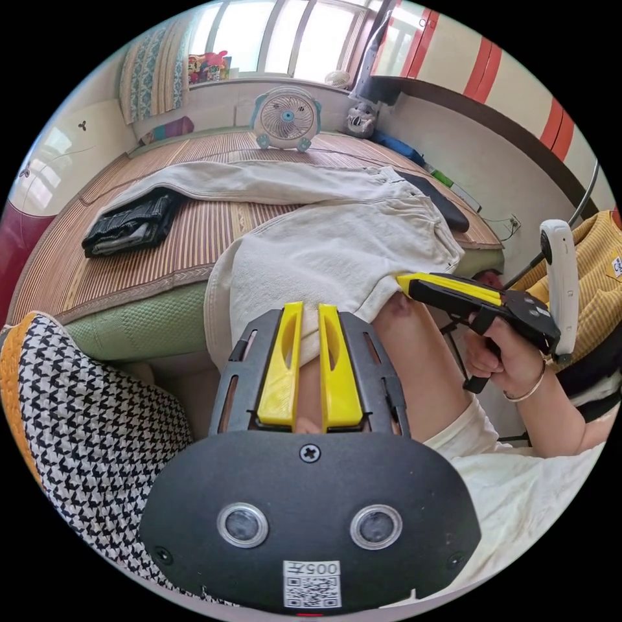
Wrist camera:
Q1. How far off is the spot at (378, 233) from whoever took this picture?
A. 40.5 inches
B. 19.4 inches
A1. B.

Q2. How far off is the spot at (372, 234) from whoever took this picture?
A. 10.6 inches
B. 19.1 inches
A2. B.

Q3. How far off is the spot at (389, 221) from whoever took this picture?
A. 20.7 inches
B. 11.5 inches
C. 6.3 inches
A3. A.

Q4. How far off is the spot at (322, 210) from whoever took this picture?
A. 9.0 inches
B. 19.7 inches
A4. B.

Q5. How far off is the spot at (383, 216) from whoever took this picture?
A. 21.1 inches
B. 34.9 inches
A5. A.

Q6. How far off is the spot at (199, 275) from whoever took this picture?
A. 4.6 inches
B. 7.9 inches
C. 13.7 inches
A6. C.

